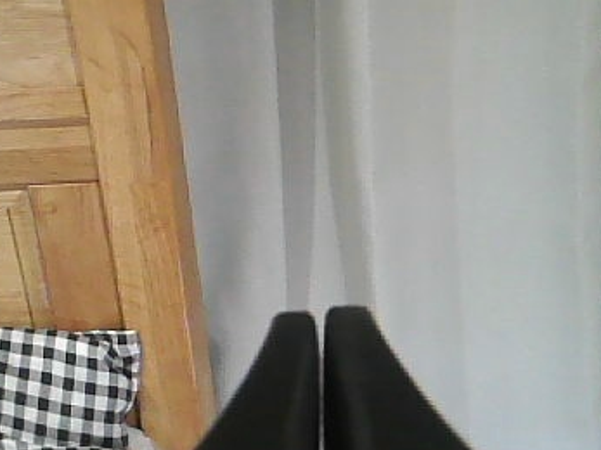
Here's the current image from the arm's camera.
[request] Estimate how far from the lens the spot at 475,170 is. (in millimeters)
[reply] 820 millimeters.
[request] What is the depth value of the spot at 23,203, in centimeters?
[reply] 75.0 centimeters.
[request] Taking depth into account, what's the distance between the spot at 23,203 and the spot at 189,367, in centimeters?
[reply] 21.0 centimeters.
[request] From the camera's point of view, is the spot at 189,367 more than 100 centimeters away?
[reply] No.
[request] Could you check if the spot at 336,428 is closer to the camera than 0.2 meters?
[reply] Yes.
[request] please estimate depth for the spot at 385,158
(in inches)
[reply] 30.5 inches.
